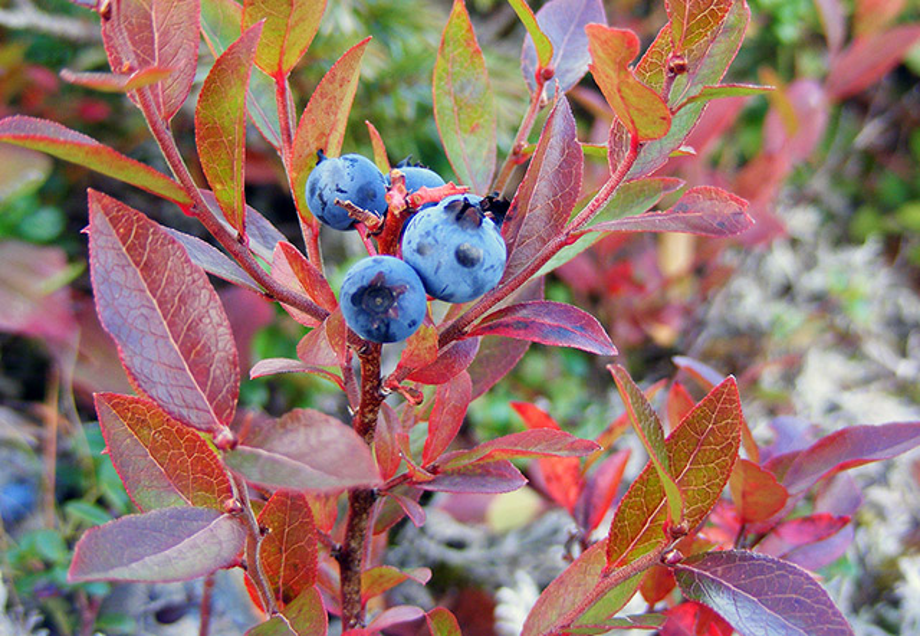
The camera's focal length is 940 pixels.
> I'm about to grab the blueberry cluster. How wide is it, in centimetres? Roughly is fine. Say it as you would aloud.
Two centimetres
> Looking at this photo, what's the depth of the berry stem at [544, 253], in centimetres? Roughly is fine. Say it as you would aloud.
Eight centimetres
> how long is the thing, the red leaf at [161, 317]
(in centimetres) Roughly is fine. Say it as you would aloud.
Two centimetres
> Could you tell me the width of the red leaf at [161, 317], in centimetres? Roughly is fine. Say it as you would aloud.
One centimetre
